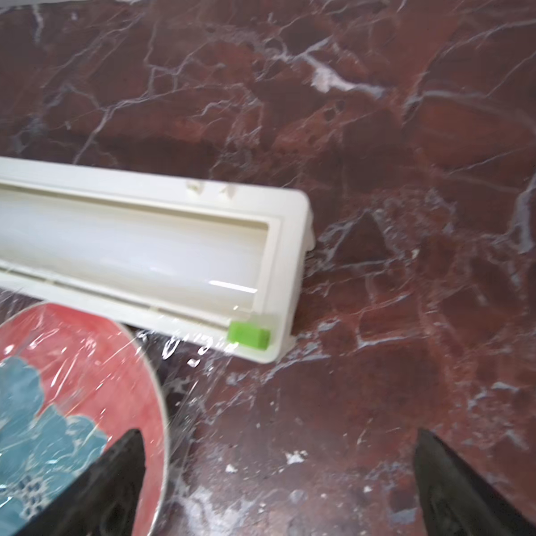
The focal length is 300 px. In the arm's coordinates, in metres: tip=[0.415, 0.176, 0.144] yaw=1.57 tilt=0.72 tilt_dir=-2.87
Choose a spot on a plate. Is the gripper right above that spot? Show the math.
Plate: pixel (52, 418)
Where the gripper would land: (320, 386)
Error right in the picture ≈ -0.227 m
Error up in the picture ≈ -0.030 m
Picture right, in the arm's axes = (cos(yaw), sin(yaw)) = (cos(1.57), sin(1.57)) = (0.001, 1.000)
Picture up, in the arm's axes = (-sin(yaw), cos(yaw)) = (-1.000, 0.001)
Move = error right × picture right + error up × picture up = -0.227 × (0.001, 1.000) + (-0.030) × (-1.000, 0.001) = (0.030, -0.227) m
Target = tip + move = (0.415, 0.176) + (0.030, -0.227) = (0.445, -0.051) m
Length of the move = √(0.030² + (-0.227)²) = 0.229 m
Lined up (within 0.02 m)? 0.229 ≥ 0.02, so no
